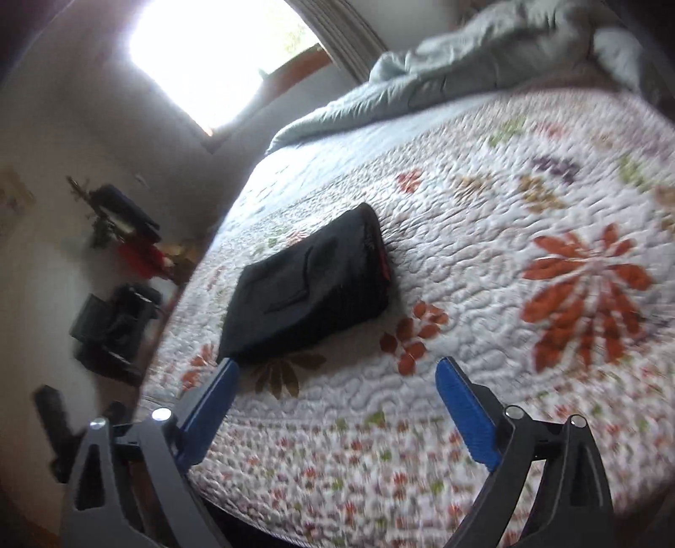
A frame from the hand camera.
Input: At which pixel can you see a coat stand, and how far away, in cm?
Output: not in view
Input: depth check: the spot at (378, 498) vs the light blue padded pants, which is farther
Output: light blue padded pants not found
Input: Find the pants and give the pixel.
Output: (311, 287)
